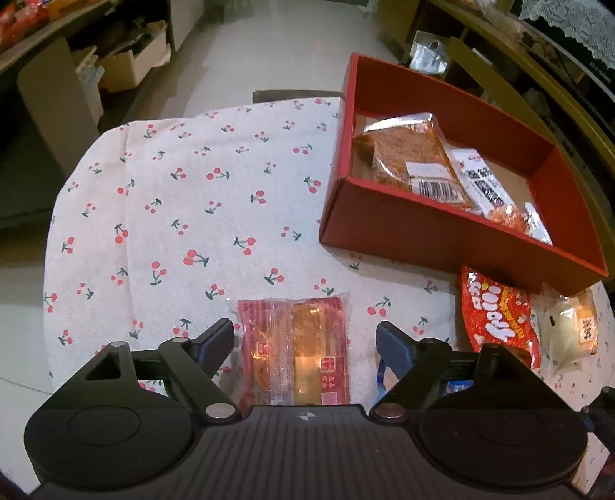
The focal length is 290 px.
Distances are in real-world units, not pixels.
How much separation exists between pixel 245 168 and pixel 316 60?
1.003 m

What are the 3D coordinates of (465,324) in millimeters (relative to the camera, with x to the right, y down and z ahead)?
(110, 44, 175)

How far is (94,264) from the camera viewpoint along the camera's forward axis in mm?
164

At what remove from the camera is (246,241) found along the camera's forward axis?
19.9cm

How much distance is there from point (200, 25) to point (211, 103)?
0.900 meters

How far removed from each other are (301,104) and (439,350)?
282 millimetres

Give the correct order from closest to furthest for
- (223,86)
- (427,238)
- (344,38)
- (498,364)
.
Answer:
(498,364)
(427,238)
(223,86)
(344,38)

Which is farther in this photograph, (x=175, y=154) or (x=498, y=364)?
(x=175, y=154)

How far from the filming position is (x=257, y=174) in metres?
0.229

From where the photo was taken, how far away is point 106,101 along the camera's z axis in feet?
1.586

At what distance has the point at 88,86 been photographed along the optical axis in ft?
1.123

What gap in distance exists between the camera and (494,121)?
252 millimetres

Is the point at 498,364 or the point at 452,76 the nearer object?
the point at 498,364

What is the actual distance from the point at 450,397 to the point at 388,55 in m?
1.481

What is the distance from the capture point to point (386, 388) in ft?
0.549

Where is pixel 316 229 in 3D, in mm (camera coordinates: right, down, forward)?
(7, -23, 213)

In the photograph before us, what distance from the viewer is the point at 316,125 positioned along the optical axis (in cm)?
26.6

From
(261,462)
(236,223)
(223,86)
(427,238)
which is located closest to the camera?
(261,462)

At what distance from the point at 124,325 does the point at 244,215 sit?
0.117 m

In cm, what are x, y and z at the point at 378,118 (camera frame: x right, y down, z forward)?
(7.8, -15.8, 28.6)

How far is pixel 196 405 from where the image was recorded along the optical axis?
6.2cm

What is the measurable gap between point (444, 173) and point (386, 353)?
142 millimetres

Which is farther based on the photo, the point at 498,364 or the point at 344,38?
the point at 344,38
